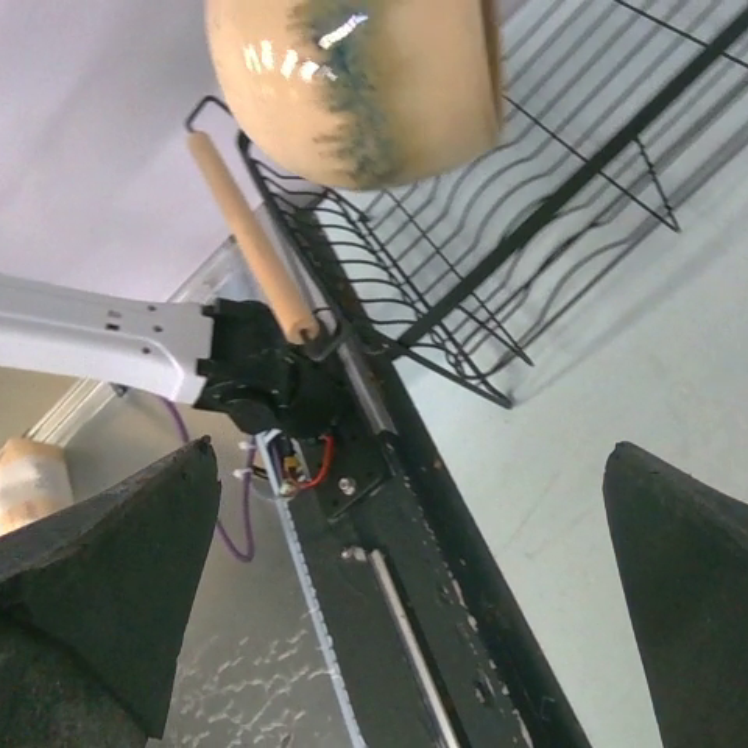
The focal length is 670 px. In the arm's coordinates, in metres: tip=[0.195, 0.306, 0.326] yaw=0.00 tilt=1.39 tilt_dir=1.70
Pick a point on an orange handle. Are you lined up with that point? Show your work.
Orange handle: pixel (298, 323)
Spot straight below the gripper: (723, 606)
Gap right in the image ≈ -0.156 m
Gap up in the image ≈ 0.142 m
Image right, in the arm's axes = (cos(yaw), sin(yaw)) = (cos(0.00), sin(0.00)) = (1.000, 0.000)
Image up, in the arm's axes = (-sin(yaw), cos(yaw)) = (0.000, 1.000)
Move = gap right * image right + gap up * image up = -0.156 * (1.000, 0.000) + 0.142 * (0.000, 1.000) = (-0.156, 0.142) m
Target = tip + move = (0.195, 0.306) + (-0.156, 0.142) = (0.039, 0.448) m
Distance to move = sqrt((-0.156)^2 + 0.142^2) = 0.211 m
Lined up (within 0.02 m)? 0.211 >= 0.02, so no
